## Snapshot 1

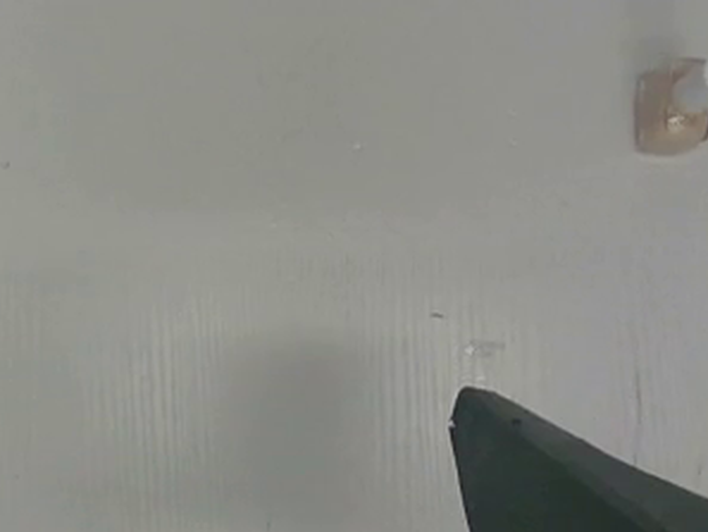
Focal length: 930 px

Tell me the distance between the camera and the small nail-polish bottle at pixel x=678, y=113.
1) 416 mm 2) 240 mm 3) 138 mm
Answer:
1)
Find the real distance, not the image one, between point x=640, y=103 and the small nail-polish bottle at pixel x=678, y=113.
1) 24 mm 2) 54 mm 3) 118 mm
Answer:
1)
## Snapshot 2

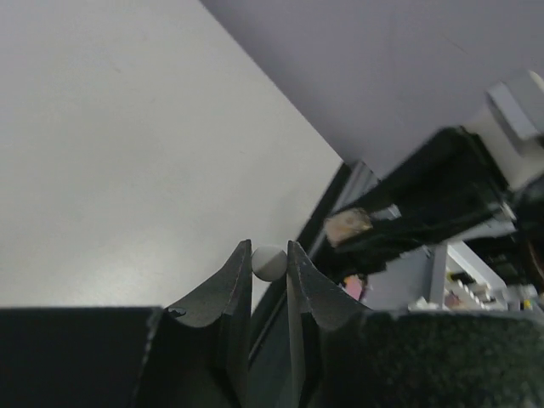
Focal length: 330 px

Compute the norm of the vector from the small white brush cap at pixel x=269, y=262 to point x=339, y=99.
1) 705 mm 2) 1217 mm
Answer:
1)
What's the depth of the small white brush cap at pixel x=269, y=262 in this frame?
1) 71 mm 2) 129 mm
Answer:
2)
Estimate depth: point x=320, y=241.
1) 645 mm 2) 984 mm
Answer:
1)
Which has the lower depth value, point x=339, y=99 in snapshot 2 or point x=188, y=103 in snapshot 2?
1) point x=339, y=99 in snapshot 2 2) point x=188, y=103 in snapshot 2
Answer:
2)
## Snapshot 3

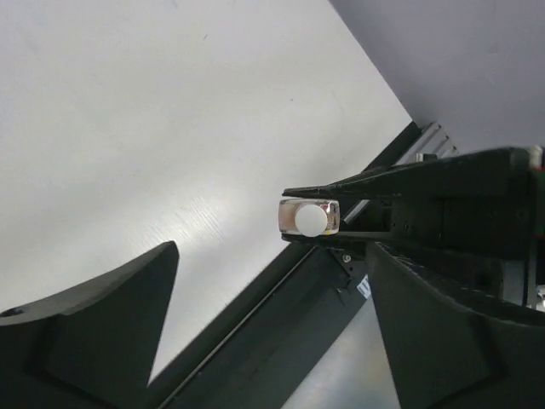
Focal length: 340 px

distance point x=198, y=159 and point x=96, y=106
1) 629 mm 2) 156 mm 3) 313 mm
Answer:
2)
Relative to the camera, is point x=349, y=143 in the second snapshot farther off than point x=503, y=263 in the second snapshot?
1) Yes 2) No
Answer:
2)
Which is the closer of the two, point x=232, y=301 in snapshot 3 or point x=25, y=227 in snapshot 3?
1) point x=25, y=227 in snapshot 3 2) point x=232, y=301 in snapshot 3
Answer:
1)
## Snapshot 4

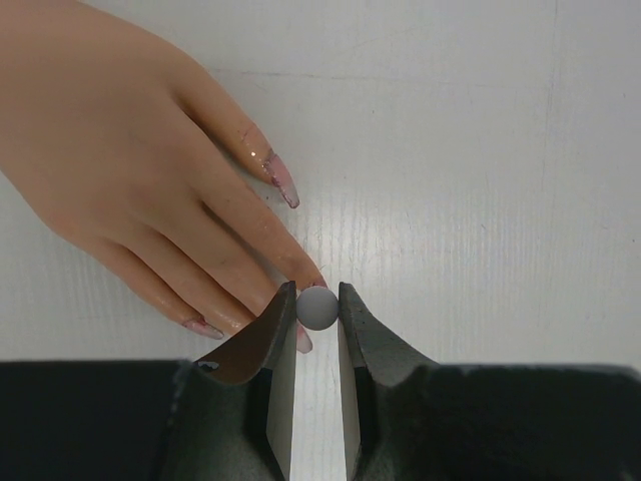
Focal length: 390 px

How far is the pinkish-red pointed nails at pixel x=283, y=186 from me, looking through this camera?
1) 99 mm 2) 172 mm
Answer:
2)
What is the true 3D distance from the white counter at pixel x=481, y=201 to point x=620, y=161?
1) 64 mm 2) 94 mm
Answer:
2)
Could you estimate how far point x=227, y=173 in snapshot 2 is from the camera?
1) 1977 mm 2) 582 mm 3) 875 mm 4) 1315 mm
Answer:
2)
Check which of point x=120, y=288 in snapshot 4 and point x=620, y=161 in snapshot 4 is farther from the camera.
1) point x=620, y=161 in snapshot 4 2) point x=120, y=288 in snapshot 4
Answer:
1)
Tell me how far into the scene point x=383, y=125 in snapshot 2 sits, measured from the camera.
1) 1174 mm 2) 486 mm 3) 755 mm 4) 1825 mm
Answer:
3)
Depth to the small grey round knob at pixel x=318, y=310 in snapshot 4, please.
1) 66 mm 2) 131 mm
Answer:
2)
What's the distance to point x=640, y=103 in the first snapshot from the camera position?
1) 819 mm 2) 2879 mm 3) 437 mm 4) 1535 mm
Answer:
3)
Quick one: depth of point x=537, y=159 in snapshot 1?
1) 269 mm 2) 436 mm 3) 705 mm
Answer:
2)
